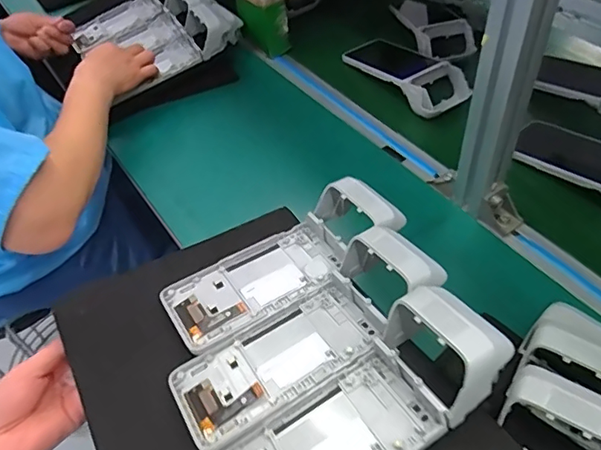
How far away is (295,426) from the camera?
1.234 feet

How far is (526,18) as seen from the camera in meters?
0.418

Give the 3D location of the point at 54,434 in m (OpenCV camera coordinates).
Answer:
(-0.210, 0.180, 0.445)

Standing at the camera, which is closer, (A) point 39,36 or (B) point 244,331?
(B) point 244,331

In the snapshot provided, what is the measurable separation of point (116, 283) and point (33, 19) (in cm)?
50.7

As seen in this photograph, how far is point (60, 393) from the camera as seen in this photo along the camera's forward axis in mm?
469

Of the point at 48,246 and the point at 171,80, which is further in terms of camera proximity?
the point at 171,80

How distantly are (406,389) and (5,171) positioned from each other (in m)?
0.446

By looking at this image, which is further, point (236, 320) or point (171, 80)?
point (171, 80)

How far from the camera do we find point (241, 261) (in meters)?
0.497

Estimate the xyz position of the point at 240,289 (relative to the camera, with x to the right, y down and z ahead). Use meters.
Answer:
(-0.054, 0.059, 0.471)

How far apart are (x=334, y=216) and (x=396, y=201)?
0.441 feet

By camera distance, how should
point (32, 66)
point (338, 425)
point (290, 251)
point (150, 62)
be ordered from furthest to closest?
point (32, 66) > point (150, 62) > point (290, 251) > point (338, 425)

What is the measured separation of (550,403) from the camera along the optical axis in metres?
0.369

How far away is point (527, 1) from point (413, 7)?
659mm

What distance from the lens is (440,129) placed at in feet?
2.441

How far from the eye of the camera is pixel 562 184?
0.629 metres

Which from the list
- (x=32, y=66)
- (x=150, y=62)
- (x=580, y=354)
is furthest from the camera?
(x=32, y=66)

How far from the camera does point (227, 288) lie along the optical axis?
471 mm

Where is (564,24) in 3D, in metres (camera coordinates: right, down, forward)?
(0.263, -0.200, 0.519)

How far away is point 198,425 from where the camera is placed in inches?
15.00

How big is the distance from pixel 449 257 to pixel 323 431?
0.980 feet

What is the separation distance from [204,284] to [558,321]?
0.312 metres
